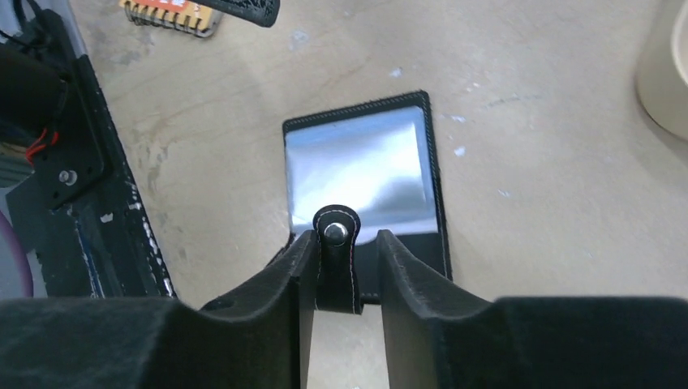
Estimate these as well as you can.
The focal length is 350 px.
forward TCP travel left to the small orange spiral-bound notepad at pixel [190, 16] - 8.5 in
